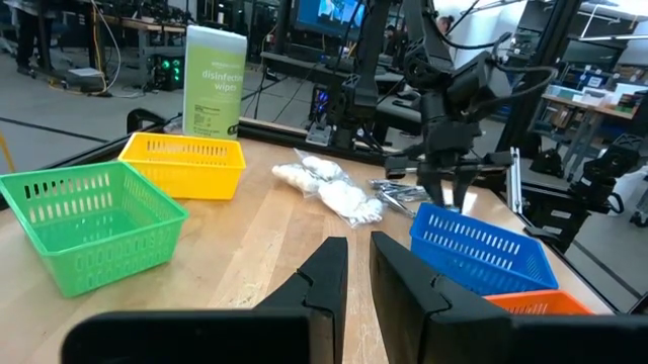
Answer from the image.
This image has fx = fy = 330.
The gripper is lined up with the orange tray at (541, 302) once it moves 19.8 cm right and 16.0 cm down.
The blue tray at (491, 273) lies roughly 29.9 cm from the fingertips.
Only counting the approach direction, the orange tray at (541, 302) is forward of the fingertip plane by 16.2 cm.
